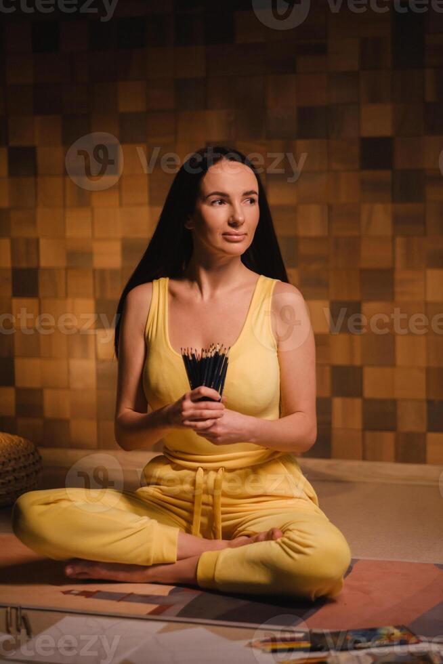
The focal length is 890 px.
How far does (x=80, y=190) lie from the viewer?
12.2ft

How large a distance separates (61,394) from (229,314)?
1.58m

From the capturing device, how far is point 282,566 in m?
2.11

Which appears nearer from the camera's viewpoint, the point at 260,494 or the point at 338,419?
the point at 260,494

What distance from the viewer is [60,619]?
205cm

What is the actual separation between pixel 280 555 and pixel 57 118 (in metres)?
2.29

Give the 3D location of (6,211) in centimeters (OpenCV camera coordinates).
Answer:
(-92, -52, 380)

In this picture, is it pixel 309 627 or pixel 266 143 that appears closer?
pixel 309 627

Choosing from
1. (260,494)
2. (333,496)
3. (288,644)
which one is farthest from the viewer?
(333,496)

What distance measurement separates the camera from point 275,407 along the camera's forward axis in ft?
7.91

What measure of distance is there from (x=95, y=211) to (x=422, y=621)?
7.41ft

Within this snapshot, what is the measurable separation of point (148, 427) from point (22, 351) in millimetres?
1678

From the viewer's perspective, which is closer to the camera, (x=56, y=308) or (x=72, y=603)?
(x=72, y=603)

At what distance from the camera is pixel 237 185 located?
2.36 m

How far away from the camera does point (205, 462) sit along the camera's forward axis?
238 cm

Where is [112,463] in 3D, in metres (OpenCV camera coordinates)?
(-0.46, 0.55, 3.72)

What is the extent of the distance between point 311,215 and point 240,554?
66.9 inches

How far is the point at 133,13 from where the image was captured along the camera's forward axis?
3.58 meters

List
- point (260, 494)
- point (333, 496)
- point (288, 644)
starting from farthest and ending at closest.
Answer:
point (333, 496) → point (260, 494) → point (288, 644)

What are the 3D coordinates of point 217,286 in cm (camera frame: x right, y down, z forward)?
(-1, -13, 249)

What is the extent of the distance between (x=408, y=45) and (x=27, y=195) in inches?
65.5

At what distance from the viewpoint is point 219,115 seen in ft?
11.7

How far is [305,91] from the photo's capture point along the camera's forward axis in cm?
346
